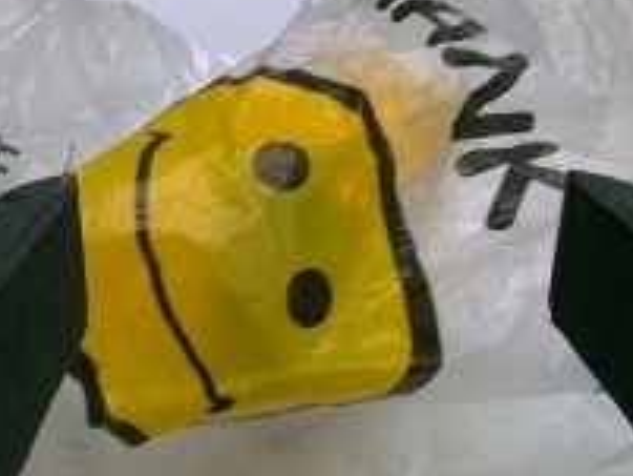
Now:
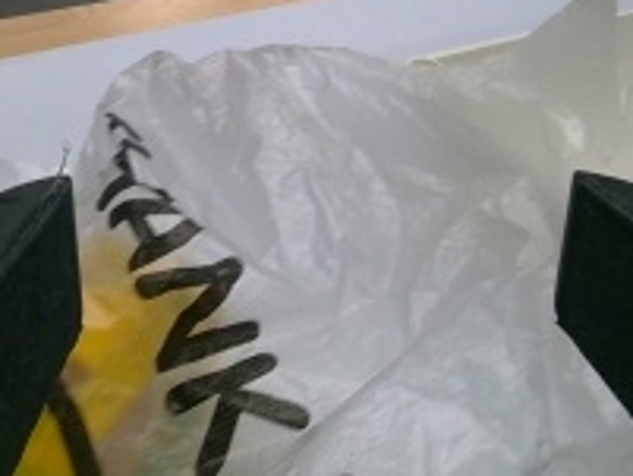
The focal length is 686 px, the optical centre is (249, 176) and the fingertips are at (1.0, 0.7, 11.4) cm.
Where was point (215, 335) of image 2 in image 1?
[498, 119]
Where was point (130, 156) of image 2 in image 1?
out of view
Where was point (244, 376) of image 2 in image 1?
[528, 154]
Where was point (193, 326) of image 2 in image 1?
[482, 105]
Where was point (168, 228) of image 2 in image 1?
[457, 23]
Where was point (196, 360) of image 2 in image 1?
[481, 137]
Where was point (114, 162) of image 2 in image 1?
out of view
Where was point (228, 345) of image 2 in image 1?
[508, 130]
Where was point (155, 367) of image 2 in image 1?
[451, 131]
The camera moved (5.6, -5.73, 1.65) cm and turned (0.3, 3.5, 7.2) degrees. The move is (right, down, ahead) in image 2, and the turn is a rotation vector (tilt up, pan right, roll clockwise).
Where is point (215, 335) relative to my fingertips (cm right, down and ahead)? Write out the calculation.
In image 1: (498, 119)
Lens distortion: small
Without the rotation = (498, 119) rotated by (-0.3, -3.5, -7.2) degrees = (443, 96)
Shift in y = 96 - 335 = -239 px
Pixels from centre = 96 - 176 = -80 px
Depth = (focal length * move down - pixels from centre * move ahead) / shift = (686 * (-5.73) - (-80) * 1.65) / (-239) = (-3930.78 - (-132)) / (-239) = -3798.78 / (-239) = 15.9 cm
Right of the camera = (x - centre x) * depth / focal length = (215 - 249) * 15.9 / 686 = -0.8 cm
Down from the camera = (y - centre y) * depth / focal length = (335 - 176) * 15.9 / 686 = 3.7 cm
Offset = (right, down, depth) - fingertips = (-0.8, 3.7, 15.9) - (1.0, 0.7, 11.4) = (-1.8, 3.0, 4.5) cm
If I closed now, would that point be between the fingertips? no
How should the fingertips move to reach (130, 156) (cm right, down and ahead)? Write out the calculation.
In image 1: out of view, so can't triangulate
Depth by eye ~ 18.8 cm
Right of the camera = (x - centre x) * depth / focal length = (130 - 249) * 18.8 / 686 = -3.3 cm
Down from the camera = (y - centre y) * depth / focal length = (156 - 176) * 18.8 / 686 = -0.5 cm
Offset = (right, down, depth) - fingertips = (-3.3, -0.5, 18.8) - (1.0, 0.7, 11.4) = (-4.3, -1.2, 7.4) cm
If I closed now, would that point be between the fingertips? no
